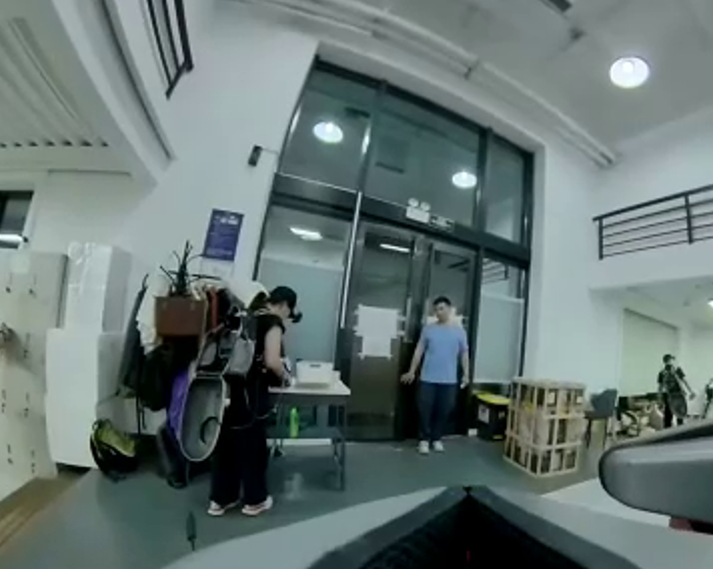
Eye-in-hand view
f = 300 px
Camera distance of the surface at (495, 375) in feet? 11.8 feet
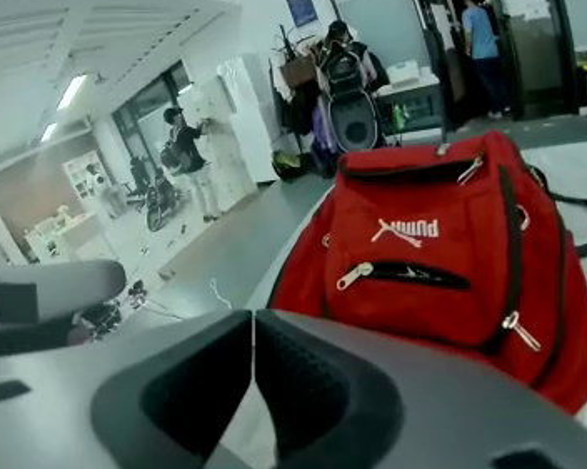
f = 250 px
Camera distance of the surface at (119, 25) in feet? 6.2 feet
